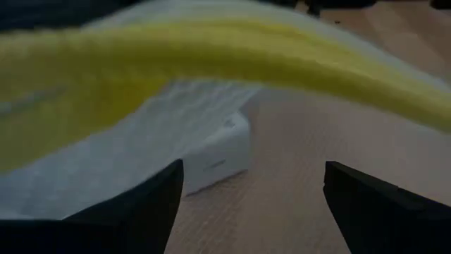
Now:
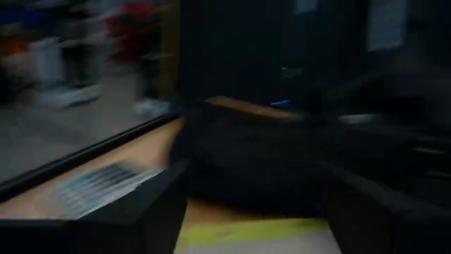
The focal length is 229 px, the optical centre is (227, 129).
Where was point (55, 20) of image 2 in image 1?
out of view
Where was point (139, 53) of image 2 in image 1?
out of view
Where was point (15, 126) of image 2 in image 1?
out of view
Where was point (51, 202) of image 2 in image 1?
out of view
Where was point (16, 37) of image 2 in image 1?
out of view
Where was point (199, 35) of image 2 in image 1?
out of view
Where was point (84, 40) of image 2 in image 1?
out of view
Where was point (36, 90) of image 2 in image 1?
out of view
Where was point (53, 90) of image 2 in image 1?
out of view
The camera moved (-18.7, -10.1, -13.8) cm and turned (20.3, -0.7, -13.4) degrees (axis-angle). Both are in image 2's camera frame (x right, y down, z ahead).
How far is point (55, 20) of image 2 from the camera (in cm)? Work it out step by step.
Match in image 1: out of view, so can't triangulate
Depth ≈ 274.8 cm
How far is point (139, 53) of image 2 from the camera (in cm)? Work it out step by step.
Match in image 1: out of view, so can't triangulate
Depth ≈ 282.4 cm
